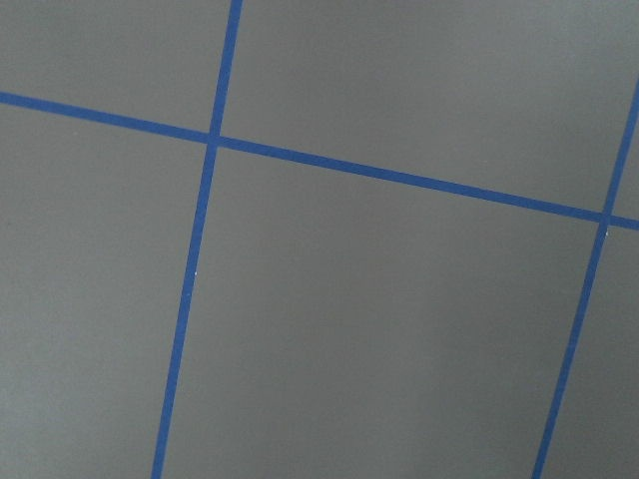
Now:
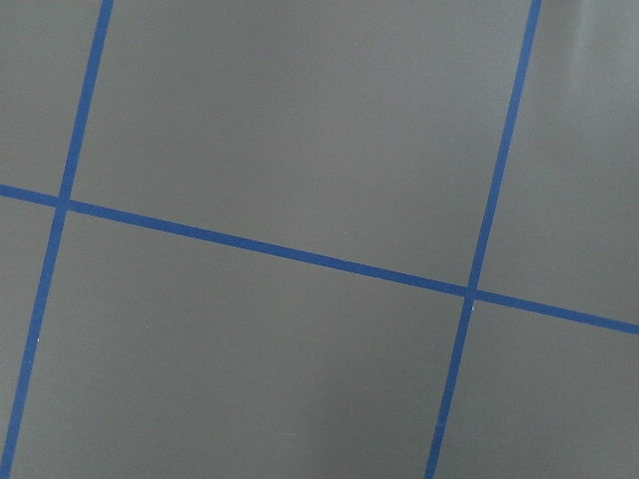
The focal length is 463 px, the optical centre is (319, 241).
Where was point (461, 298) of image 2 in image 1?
[596, 224]
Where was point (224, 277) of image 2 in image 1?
[368, 209]
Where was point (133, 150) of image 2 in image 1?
[279, 83]
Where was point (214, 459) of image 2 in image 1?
[360, 380]
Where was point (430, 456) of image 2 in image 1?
[560, 375]
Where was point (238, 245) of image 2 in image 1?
[381, 177]
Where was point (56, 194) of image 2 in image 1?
[207, 130]
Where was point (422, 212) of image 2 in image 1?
[561, 138]
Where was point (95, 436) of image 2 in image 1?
[251, 361]
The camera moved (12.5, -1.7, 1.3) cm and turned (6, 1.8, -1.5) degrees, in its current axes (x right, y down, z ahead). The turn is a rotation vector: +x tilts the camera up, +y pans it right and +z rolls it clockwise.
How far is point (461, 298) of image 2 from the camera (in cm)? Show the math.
Match in image 1: (596, 224)
Lens distortion: small
With the camera's turn undone = (596, 224) rotated by (-6, -1.8, 1.5) degrees = (577, 279)
Parallax in x = 577 - 461 = 116 px
Pixels from centre = 577 - 319 = 258 px
Depth = (focal length · move right - pixels from centre · move ahead) / parallax = (463 · 12.5 - 258 · 1.3) / 116 = (5787.5 - 335.4) / 116 = 5452.1 / 116 = 47.0 cm
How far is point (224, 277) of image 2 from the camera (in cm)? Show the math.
Match in image 1: (368, 209)
Lens distortion: small
With the camera's turn undone = (368, 209) rotated by (-6, -1.8, 1.5) degrees = (353, 259)
Parallax in x = 353 - 224 = 129 px
Pixels from centre = 353 - 319 = 34 px
Depth = (focal length · move right - pixels from centre · move ahead) / parallax = (463 · 12.5 - 34 · 1.3) / 129 = (5787.5 - 44.2) / 129 = 5743.3 / 129 = 44.5 cm
